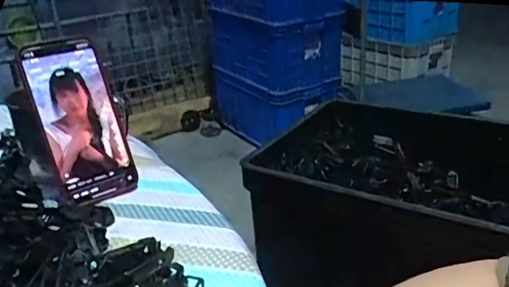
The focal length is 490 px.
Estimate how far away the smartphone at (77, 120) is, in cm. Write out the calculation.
Edges: (52, 39), (106, 200)
Actual size across the line of sight: about 16.5 cm
Apparent size = sqrt((106 - 52)^2 + (200 - 39)^2) = 170 px
Distance from the camera = focal length * actual size / apparent size = 490 * 16.5 / 170 = 47.6 cm
